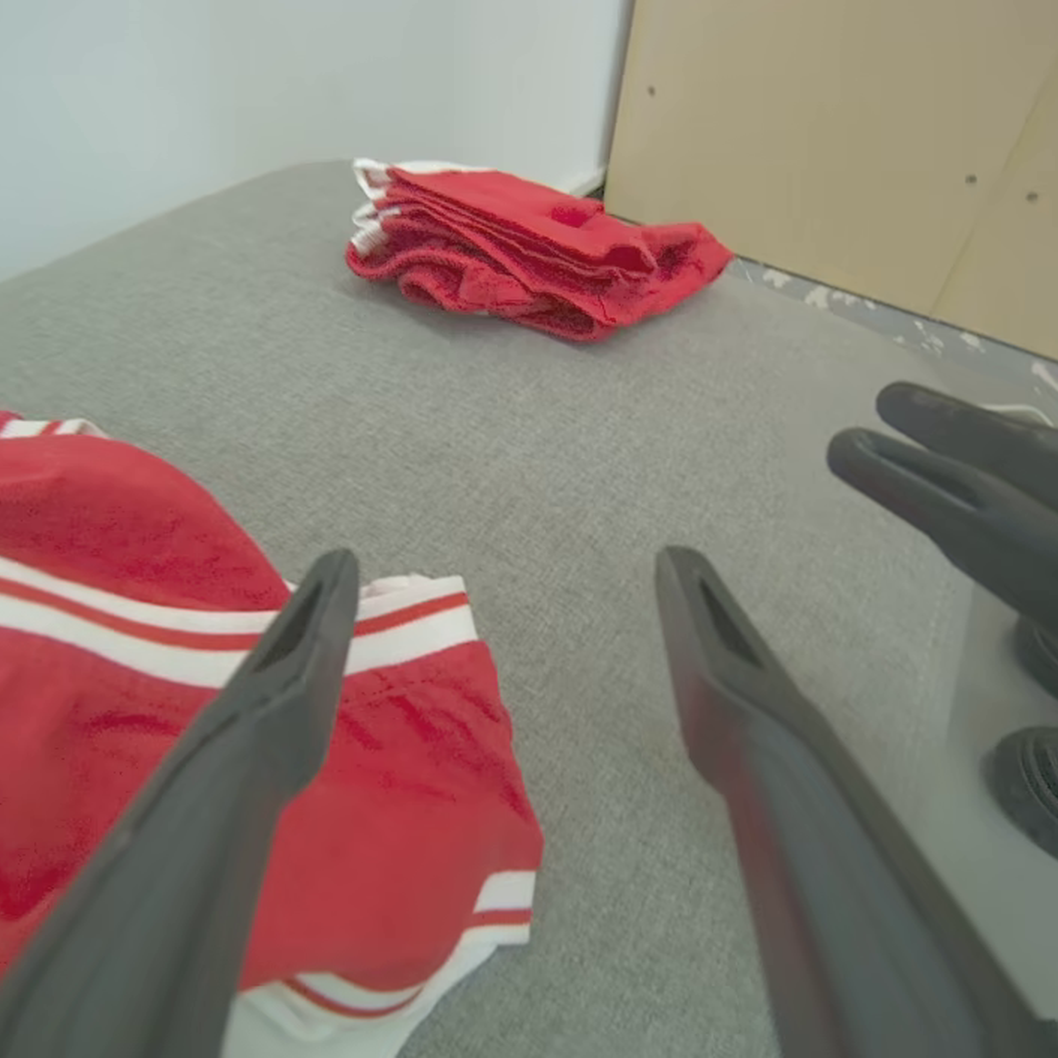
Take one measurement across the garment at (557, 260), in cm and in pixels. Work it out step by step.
Real span ~ 18.1 cm
Edge pixels: (356, 212), (692, 293)
Span in pixels = sqrt((692 - 356)**2 + (293 - 212)**2) = 346 px
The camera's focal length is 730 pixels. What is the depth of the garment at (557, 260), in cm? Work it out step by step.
Distance = focal length * real span / span in pixels = 730 * 18.1 / 346 = 38.2 cm
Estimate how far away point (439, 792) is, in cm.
16.5
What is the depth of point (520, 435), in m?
0.310
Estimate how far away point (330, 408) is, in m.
0.305
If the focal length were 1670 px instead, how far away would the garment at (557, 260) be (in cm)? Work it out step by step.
Distance = focal length * real span / span in pixels = 1670 * 18.1 / 346 = 87.4 cm
